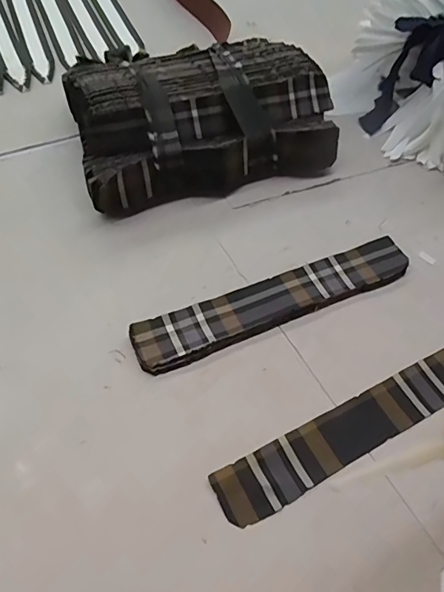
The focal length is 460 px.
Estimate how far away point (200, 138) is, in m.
0.463
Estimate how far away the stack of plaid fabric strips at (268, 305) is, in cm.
39.9
